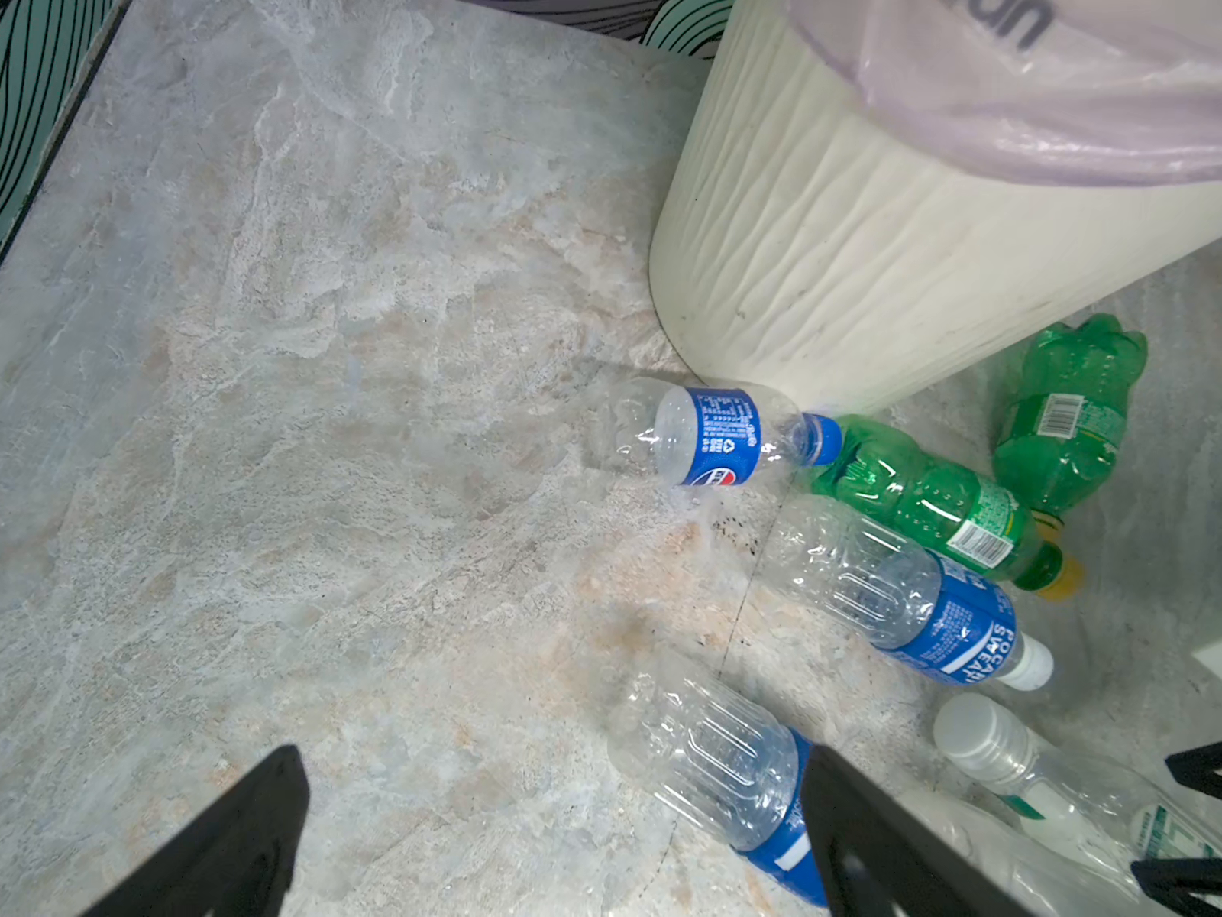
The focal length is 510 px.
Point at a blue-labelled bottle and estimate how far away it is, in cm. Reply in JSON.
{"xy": [928, 609], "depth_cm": 27.6}
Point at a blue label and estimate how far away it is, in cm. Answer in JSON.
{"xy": [958, 651], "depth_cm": 27.6}
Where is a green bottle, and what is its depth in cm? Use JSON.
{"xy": [1061, 437], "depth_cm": 34.0}
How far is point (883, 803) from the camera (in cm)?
7.7
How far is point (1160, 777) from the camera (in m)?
0.332
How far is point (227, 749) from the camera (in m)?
0.256
